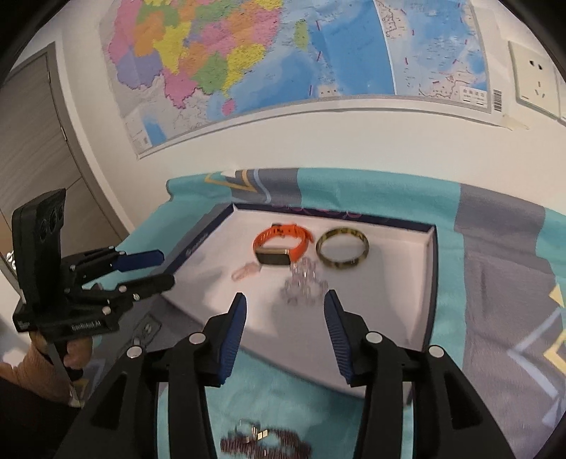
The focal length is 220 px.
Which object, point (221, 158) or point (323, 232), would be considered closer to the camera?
point (323, 232)

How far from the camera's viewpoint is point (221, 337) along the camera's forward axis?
7.8 cm

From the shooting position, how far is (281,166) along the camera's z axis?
0.367 metres

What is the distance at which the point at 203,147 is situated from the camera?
0.427 m

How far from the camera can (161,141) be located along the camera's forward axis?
19.03 inches

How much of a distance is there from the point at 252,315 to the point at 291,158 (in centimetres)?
26.0

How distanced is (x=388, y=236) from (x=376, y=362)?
20.2 cm

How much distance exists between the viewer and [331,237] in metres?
0.266

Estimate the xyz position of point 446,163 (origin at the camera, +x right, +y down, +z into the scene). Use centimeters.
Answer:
(22.0, -11.0, 21.7)

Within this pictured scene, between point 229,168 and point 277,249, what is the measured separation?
27.9 cm

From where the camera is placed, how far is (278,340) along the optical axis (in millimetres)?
186

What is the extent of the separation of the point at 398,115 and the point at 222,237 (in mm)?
309

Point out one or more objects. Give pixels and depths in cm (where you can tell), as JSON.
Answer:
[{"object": "tray", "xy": [429, 282], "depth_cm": 17.1}, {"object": "dark beaded bracelet", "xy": [266, 447]}]

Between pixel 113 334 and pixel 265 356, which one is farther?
pixel 113 334

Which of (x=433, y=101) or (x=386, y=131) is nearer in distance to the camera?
(x=433, y=101)

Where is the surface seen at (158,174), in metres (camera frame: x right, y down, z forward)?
(-0.418, -0.231, 0.606)

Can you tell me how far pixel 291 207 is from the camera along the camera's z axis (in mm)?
290

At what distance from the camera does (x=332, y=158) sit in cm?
31.0
